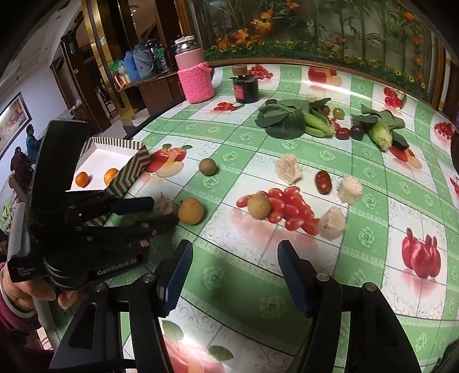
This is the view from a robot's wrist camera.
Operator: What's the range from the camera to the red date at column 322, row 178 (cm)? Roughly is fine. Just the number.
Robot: 18
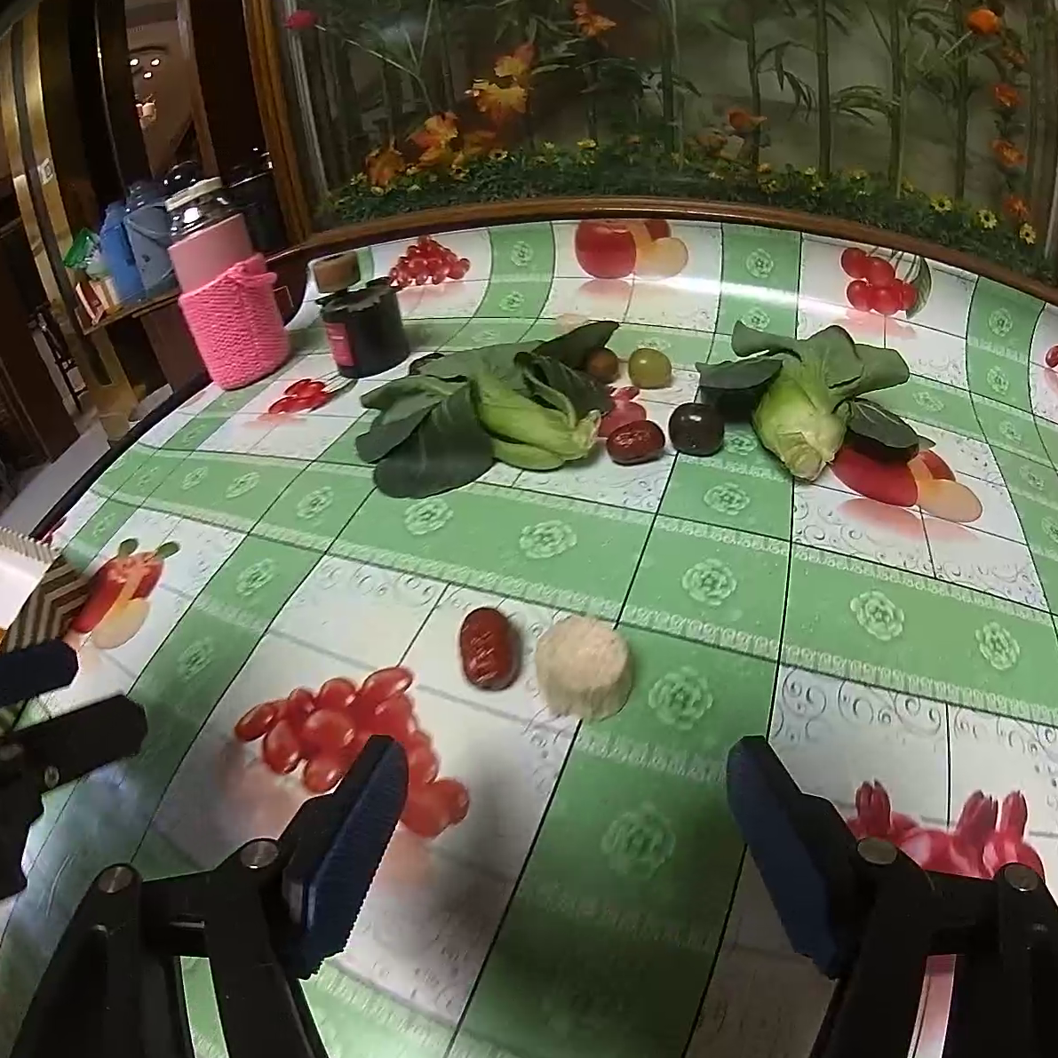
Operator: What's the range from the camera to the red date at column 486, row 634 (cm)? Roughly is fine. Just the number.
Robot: 17
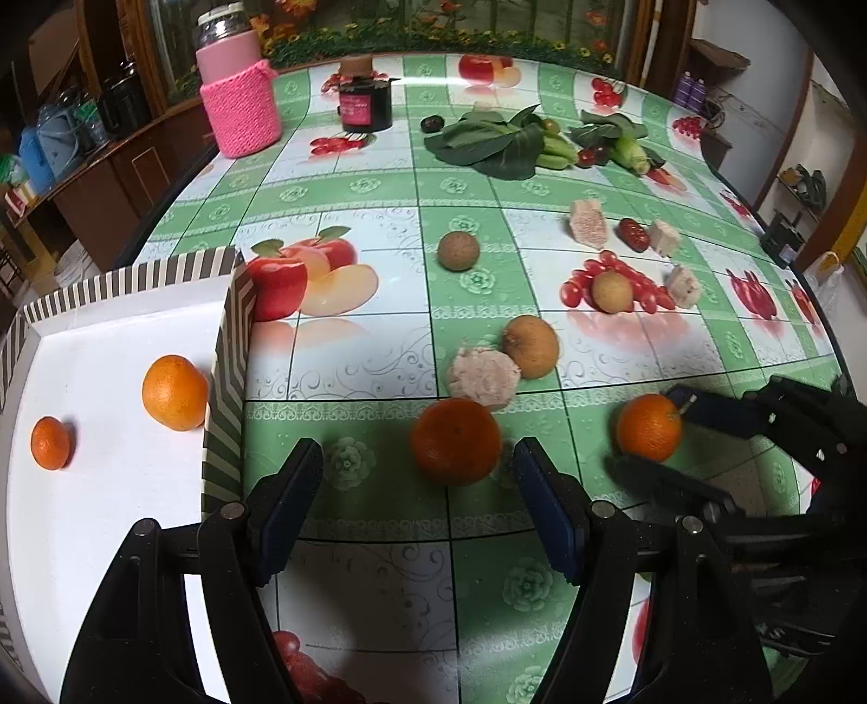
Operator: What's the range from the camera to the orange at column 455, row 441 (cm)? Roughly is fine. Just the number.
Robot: 11
